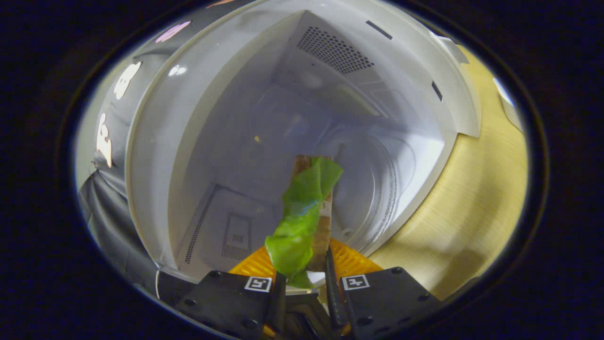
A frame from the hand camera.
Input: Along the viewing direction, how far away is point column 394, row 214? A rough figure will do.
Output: The scene depth at point column 394, row 214 is 5 inches.
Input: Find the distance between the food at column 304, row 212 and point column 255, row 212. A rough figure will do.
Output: Going straight from the food at column 304, row 212 to point column 255, row 212 covers 10 inches.
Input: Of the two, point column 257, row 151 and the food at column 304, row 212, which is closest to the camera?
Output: Between the food at column 304, row 212 and point column 257, row 151, the nearer to the camera turns out to be the food at column 304, row 212.
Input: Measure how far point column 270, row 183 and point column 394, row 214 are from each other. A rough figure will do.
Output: The Euclidean distance from point column 270, row 183 to point column 394, row 214 measures 11 inches.
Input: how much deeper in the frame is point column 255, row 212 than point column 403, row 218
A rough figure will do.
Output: The depth gap between point column 403, row 218 and the farther point column 255, row 212 is 7 inches.
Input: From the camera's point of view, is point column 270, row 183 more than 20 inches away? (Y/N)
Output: N
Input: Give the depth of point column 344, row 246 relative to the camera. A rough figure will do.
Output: The distance between the lens and point column 344, row 246 is 4 inches.
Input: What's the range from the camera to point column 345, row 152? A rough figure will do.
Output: In camera coordinates, point column 345, row 152 has a depth of 10 inches.
